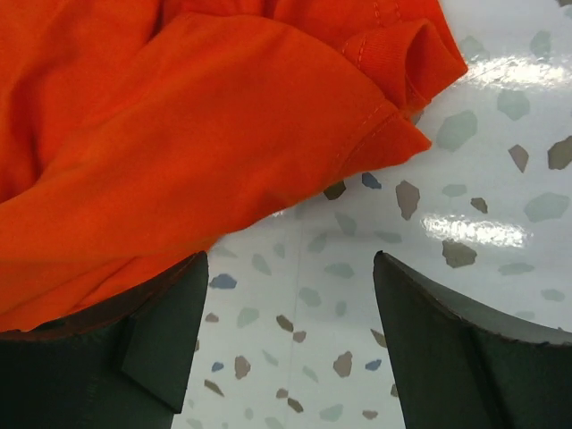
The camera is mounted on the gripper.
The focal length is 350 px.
the orange cloth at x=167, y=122 offset left or right of the jaws (inches; count right as positive)	-2
the orange cloth distance along gripper axis (inches)	2
